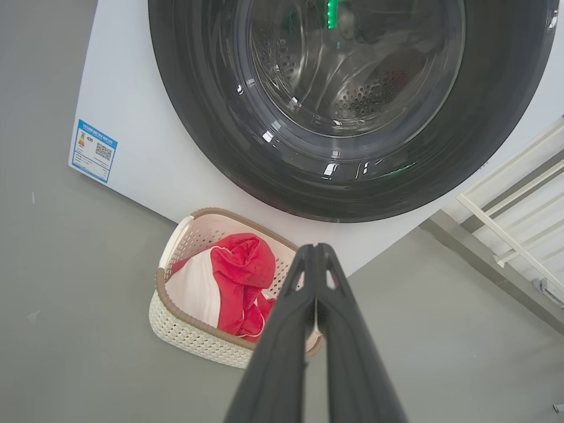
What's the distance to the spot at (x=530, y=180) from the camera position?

About 55.9 in from the camera.

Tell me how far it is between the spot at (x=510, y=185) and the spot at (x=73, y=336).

Somewhere around 76.8 in.

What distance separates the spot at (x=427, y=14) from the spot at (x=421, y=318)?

approx 36.5 in

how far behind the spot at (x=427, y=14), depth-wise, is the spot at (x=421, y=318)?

Around 23.5 in, I think.

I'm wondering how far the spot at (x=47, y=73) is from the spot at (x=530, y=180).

81.0 in or so.

